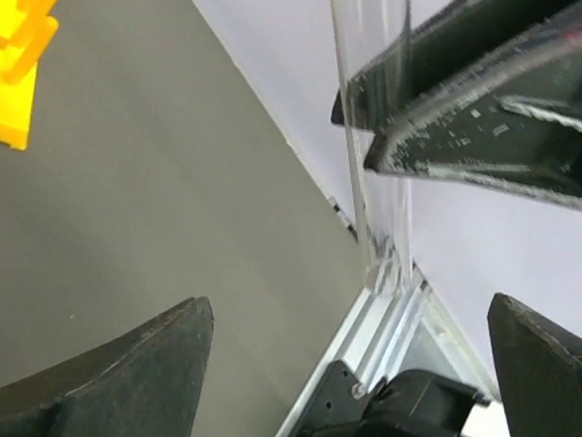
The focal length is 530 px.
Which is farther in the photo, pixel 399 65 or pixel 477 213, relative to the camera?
pixel 477 213

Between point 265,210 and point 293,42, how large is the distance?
0.202m

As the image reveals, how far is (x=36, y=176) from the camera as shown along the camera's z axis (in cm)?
36.3

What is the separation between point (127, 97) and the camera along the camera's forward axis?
0.442 metres

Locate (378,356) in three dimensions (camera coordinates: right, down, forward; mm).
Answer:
(92, 146, 543)

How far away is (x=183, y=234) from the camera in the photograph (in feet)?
1.415

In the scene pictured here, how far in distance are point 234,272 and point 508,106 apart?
13.62 inches

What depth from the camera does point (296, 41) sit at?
0.585m

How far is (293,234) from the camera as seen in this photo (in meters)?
0.528

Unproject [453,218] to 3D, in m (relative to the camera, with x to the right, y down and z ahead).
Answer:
(0.194, 0.000, 0.613)

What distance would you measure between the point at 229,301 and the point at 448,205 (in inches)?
11.91

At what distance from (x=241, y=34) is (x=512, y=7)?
18.39 inches

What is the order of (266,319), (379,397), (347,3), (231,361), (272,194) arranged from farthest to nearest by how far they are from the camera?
(272,194)
(266,319)
(231,361)
(379,397)
(347,3)

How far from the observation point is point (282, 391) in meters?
0.443

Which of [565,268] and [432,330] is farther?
[432,330]

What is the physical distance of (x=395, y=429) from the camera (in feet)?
1.061

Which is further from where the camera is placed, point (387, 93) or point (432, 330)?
point (432, 330)

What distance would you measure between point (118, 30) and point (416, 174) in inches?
15.73

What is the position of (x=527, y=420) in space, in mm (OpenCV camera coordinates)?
(52, 45, 110)

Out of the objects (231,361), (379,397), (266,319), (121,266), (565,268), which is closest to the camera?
(379,397)

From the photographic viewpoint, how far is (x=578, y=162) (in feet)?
0.503

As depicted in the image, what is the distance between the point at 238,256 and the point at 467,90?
356 mm

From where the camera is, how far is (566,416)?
0.292 feet
